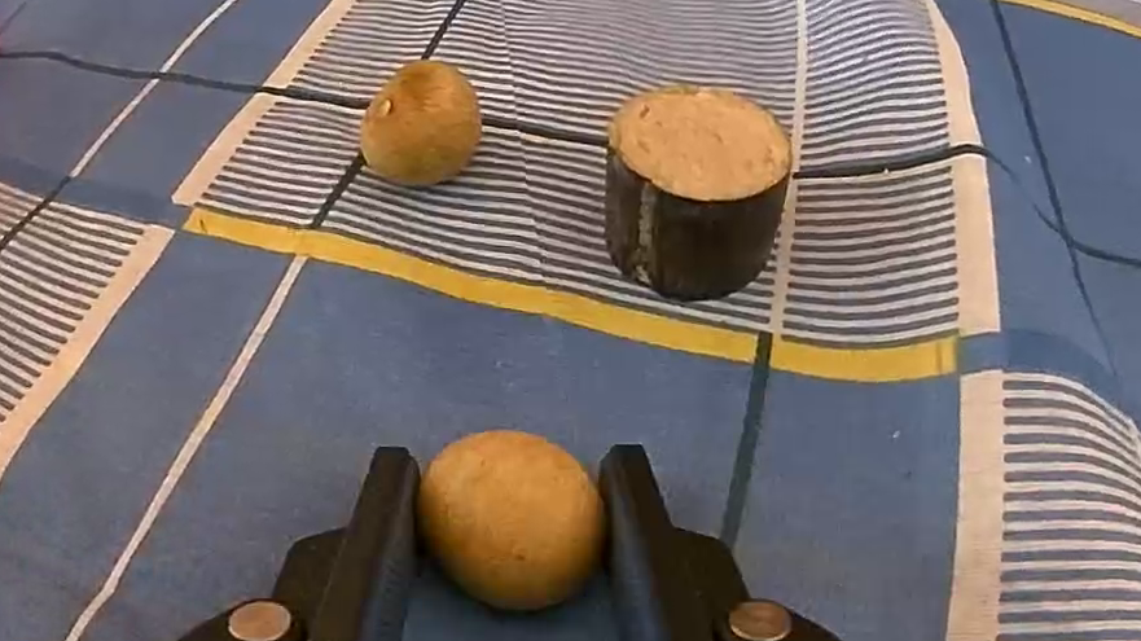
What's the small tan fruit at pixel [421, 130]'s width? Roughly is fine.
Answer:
roughly 1 in
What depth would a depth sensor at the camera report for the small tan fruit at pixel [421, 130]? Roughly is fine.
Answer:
roughly 6 in
